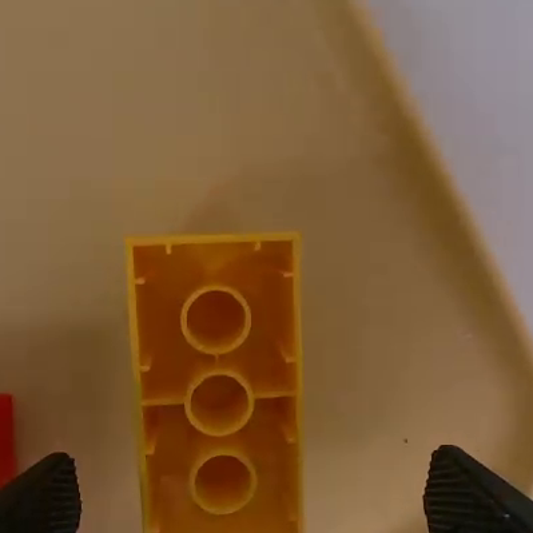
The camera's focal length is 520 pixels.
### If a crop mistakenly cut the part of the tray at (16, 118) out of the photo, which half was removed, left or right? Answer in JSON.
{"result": "left"}

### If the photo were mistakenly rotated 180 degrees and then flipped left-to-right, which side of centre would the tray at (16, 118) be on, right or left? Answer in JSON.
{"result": "left"}

